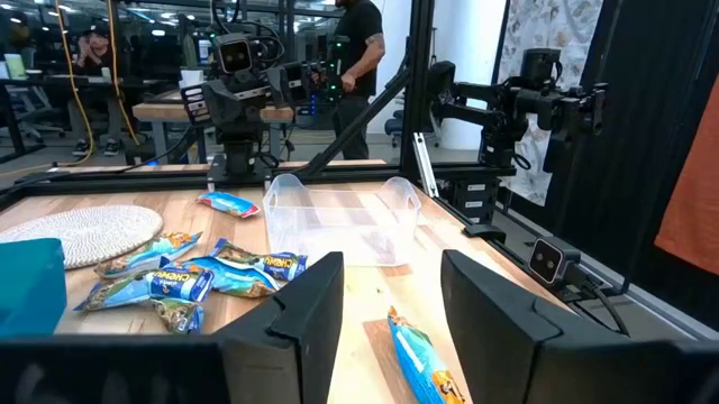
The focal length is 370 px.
Operator: Does the blue bar lie on the left-hand or right-hand side of the gripper?
Robot: Right, no doubt.
Operator: Determine the axial distance between the fingertips and the blue bar. Round it.
Robot: The blue bar: 13 cm.
